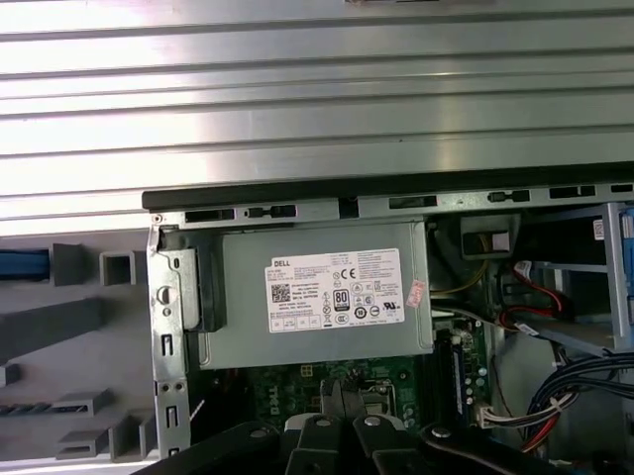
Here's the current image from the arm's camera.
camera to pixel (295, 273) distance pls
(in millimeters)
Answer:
222 mm
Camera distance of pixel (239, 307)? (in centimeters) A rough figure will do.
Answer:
22 cm
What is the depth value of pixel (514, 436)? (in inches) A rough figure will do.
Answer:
13 in
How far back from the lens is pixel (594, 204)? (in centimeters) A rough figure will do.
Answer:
24 cm
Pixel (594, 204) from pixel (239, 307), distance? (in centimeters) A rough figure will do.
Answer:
22 cm
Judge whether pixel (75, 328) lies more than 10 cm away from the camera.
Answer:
yep
